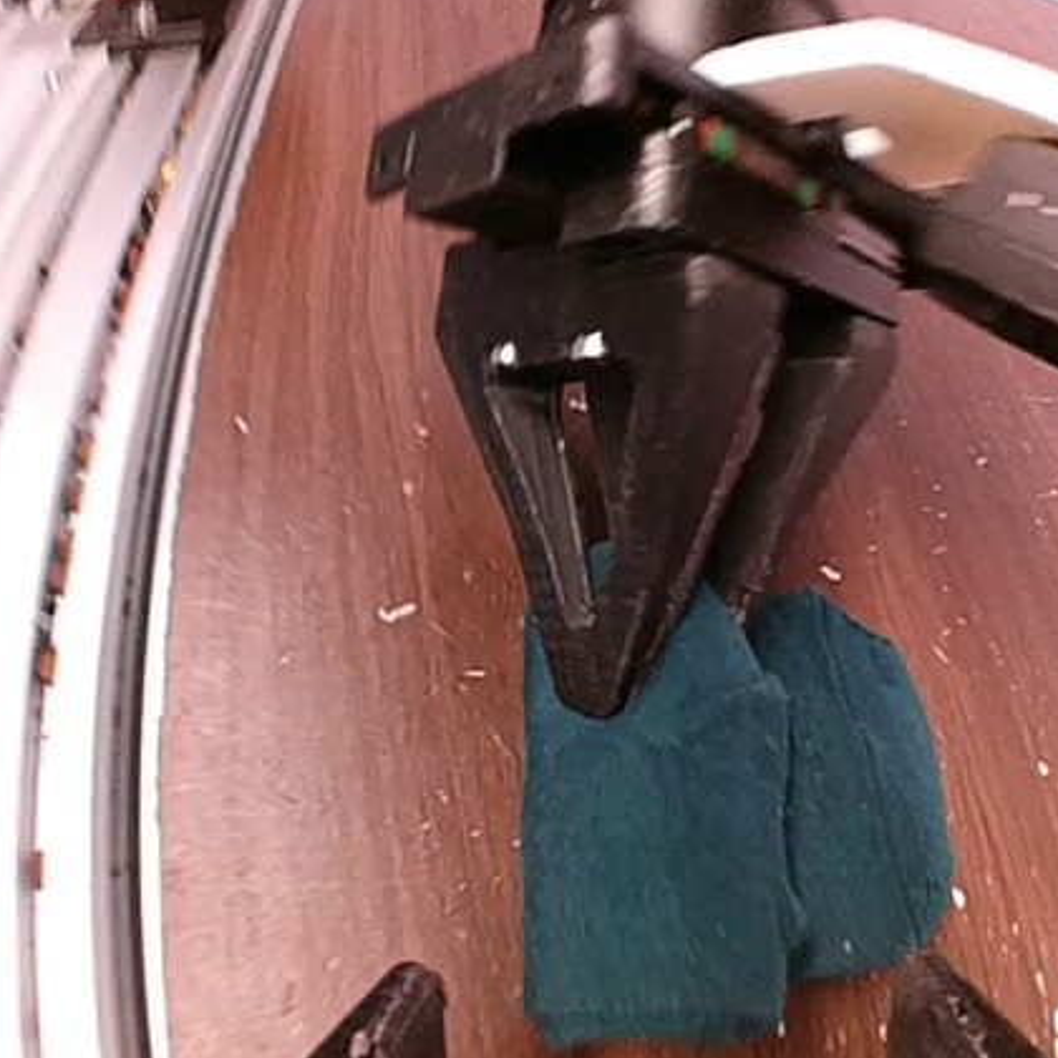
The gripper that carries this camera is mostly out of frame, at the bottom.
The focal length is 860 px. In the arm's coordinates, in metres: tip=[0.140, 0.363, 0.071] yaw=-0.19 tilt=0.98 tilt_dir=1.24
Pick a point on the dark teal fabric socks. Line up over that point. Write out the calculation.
Dark teal fabric socks: pixel (671, 832)
Where the gripper would land: (624, 1013)
Error right in the picture ≈ 0.007 m
Error up in the picture ≈ 0.030 m
Picture right, in the arm's axes = (cos(yaw), sin(yaw)) = (cos(-0.19), sin(-0.19)) = (0.982, -0.189)
Picture up, in the arm's axes = (-sin(yaw), cos(yaw)) = (0.189, 0.982)
Move = error right · picture right + error up · picture up = 0.007 · (0.982, -0.189) + 0.030 · (0.189, 0.982) = (0.013, 0.028) m
Target = tip + move = (0.140, 0.363) + (0.013, 0.028) = (0.153, 0.391) m
Distance to move = √(0.013² + 0.028²) = 0.031 m
Lined up to begin with (within 0.02 m)? 0.031 ≥ 0.02, so no
